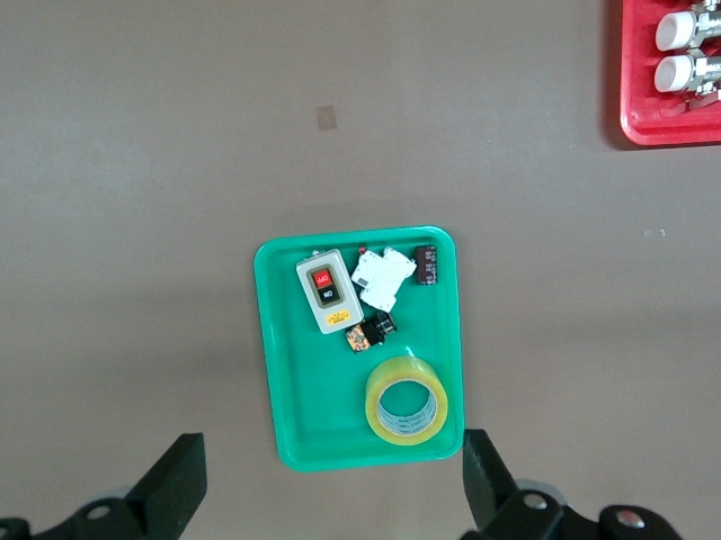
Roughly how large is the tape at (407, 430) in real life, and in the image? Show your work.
Actual size ≈ 11.8 cm
Edge pixels: (406, 356), (406, 444)
Size in pixels = 444 − 356 = 88 px
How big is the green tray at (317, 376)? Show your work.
Actual size ≈ 33.0 cm
Edge pixels: (352, 232), (373, 465)
Size in pixels = √((373 − 352)² + (465 − 232)²) = 234 px
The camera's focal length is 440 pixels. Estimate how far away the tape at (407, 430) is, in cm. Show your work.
Distance = focal length × actual size / size in pixels = 440 × 11.8 / 88 = 59.0 cm
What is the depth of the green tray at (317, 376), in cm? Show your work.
Distance = focal length × actual size / size in pixels = 440 × 33.0 / 234 = 62.1 cm
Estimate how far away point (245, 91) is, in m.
0.56
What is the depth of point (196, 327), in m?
0.61
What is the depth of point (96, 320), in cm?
60.1
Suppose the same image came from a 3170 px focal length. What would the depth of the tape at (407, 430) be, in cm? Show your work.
Distance = focal length × actual size / size in pixels = 3170 × 11.8 / 88 = 425.1 cm
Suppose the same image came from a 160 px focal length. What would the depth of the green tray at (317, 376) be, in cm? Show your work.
Distance = focal length × actual size / size in pixels = 160 × 33.0 / 234 = 22.6 cm
